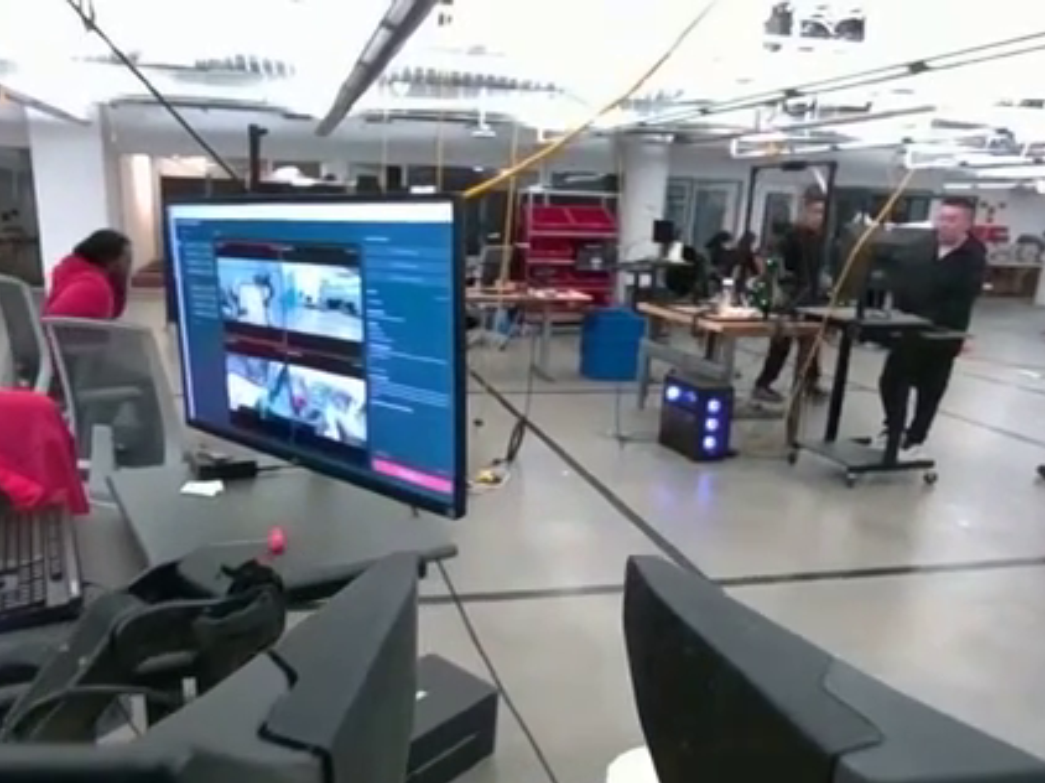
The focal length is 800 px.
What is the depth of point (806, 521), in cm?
424.4
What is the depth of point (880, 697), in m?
0.07
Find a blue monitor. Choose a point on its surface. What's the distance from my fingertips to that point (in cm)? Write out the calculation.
Where the fingertips would meet: pixel (523, 585), depth ≈ 10.9 cm
Blue monitor: pixel (315, 281), depth ≈ 118.9 cm
Forward = object depth - fingertip depth = 118.9 - 10.9 = 108.0 cm
Right of the fingertips ≈ -20.3 cm
Down from the fingertips ≈ -26.7 cm
Straight-line distance = √(forward² + right² + down²) = √(108.0² + (-20.3)² + (-26.7)²) = 113.1 cm
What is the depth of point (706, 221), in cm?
596.8
